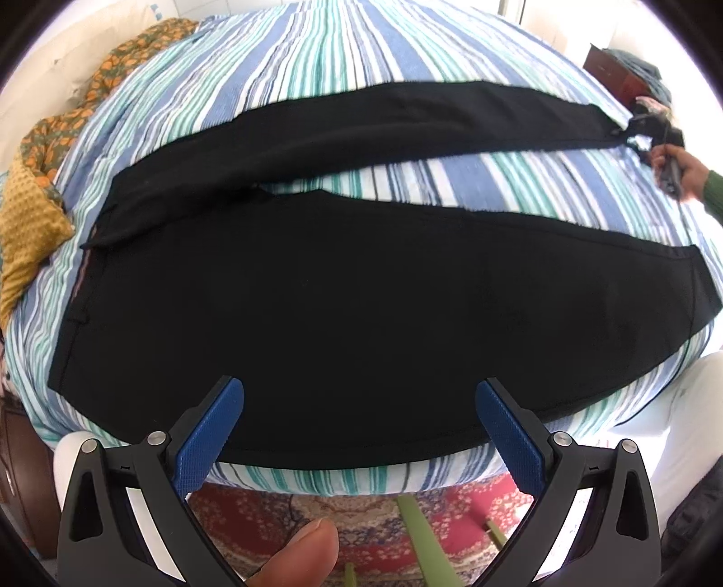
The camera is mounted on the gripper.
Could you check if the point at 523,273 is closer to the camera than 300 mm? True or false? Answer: true
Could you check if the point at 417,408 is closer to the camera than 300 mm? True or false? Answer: true
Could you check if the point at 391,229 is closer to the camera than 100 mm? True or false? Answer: false
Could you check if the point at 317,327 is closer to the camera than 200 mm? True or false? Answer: true
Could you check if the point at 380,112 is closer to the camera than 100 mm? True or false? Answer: false
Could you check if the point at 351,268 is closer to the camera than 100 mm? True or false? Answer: false
